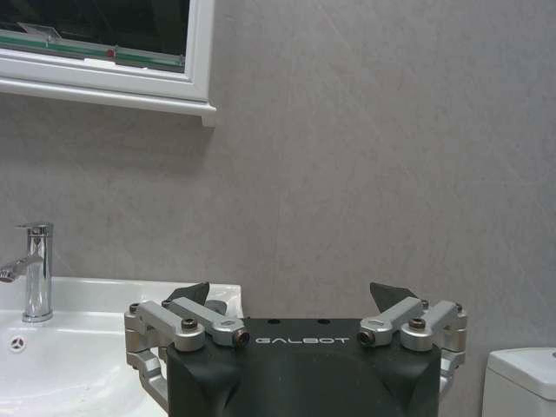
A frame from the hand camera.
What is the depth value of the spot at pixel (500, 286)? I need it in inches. 36
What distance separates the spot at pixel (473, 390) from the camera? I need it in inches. 35
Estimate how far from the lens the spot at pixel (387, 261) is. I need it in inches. 34
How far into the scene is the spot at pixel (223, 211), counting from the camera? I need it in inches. 31
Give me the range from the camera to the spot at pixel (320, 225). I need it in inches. 33
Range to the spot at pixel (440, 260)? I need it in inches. 35
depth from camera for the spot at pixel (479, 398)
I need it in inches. 35
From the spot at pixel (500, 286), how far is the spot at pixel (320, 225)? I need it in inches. 21
